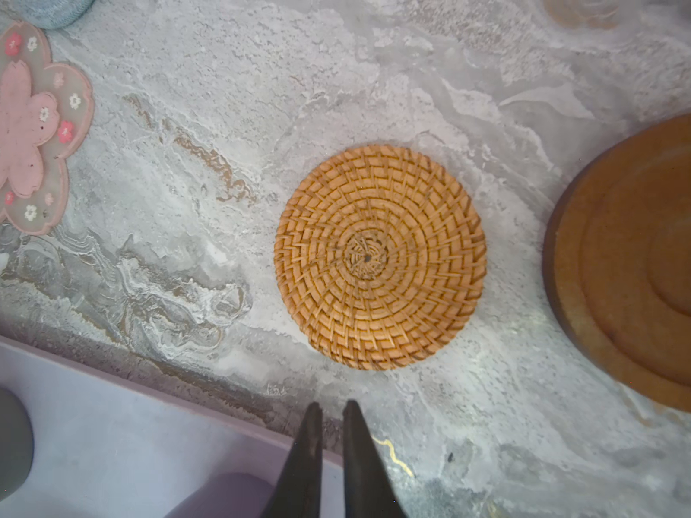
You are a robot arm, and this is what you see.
Q1. distance from camera to the spot at (445, 235), in inches? Just the number.
A1. 5.7

Q2. distance from camera to the spot at (317, 207), in inches? Just the number.
A2. 6.2

Q3. distance from camera to the spot at (351, 116), in inches? Just the number.
A3. 6.2

Q4. distance from camera to the spot at (461, 290), in inches? Just the number.
A4. 5.6

Q5. distance from camera to the spot at (648, 79), in inches? Just the number.
A5. 5.2

Q6. distance from camera to the spot at (210, 206), in inches? Just the number.
A6. 6.9

Q7. Tell me how far into the scene the spot at (166, 146) sits, measured from the camera. (in inches) Just the number.
A7. 7.2

